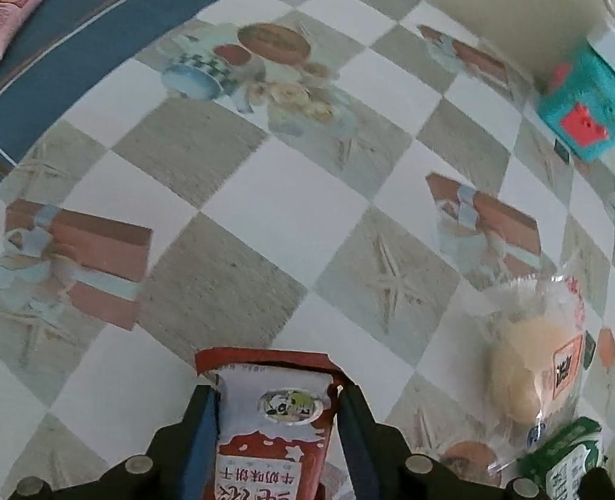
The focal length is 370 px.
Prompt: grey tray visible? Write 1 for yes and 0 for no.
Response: 0

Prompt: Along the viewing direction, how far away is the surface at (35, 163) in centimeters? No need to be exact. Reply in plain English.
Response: Looking through the camera, the surface at (35, 163) is about 17 cm away.

